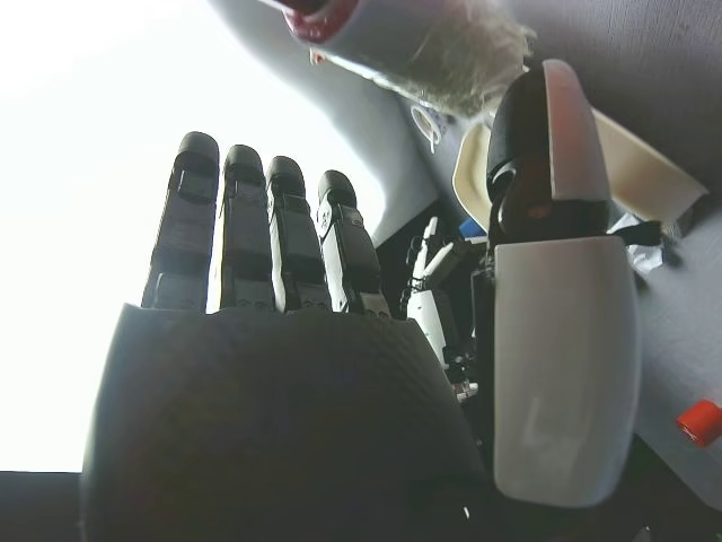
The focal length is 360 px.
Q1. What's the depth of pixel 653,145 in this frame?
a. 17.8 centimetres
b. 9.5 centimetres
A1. a

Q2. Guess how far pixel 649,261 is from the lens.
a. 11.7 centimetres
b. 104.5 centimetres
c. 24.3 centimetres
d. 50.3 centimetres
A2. c

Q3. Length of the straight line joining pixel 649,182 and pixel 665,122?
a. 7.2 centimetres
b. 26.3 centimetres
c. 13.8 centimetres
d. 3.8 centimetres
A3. d

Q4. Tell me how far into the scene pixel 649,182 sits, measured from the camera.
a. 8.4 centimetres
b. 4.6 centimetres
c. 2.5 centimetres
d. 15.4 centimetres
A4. d

